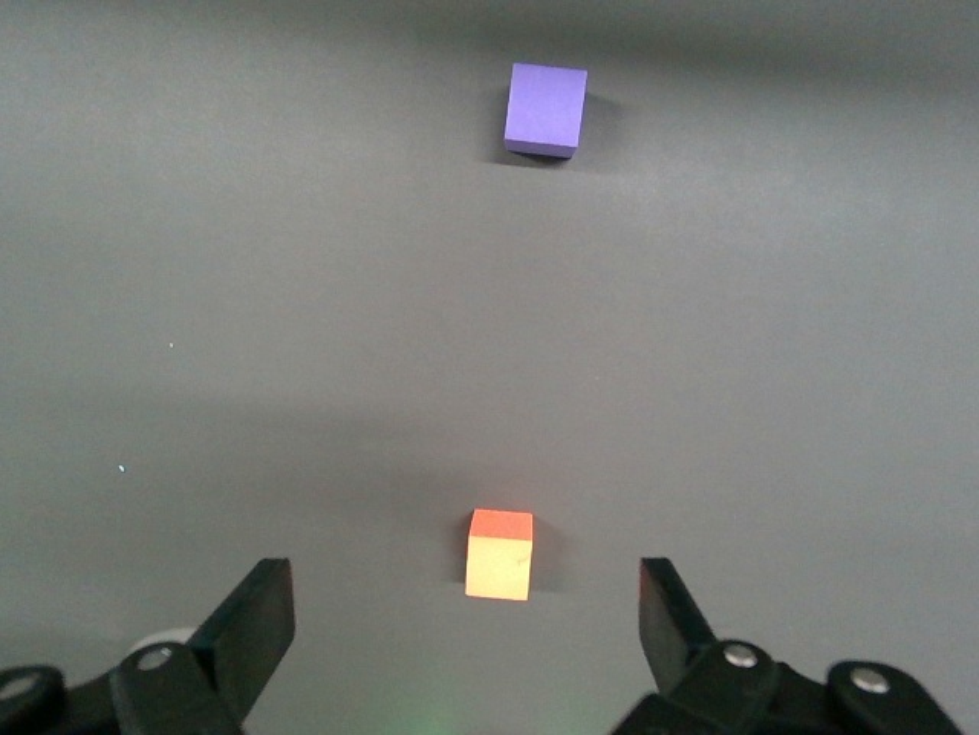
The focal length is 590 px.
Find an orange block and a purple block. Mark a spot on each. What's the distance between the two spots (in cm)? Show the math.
Orange block: pixel (502, 556), depth: about 55.9 cm
Purple block: pixel (545, 111), depth: about 48.3 cm
Offset across the image: about 38.9 cm
Depth offset = 55.9 - 48.3 = 7.6 cm
Total distance = sqrt(offset across the image^2 + depth offset^2) = sqrt(38.9^2 + 7.6^2) = 39.6 cm
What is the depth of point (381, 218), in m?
0.56
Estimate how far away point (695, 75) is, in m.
0.53
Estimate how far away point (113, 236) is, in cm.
58.4
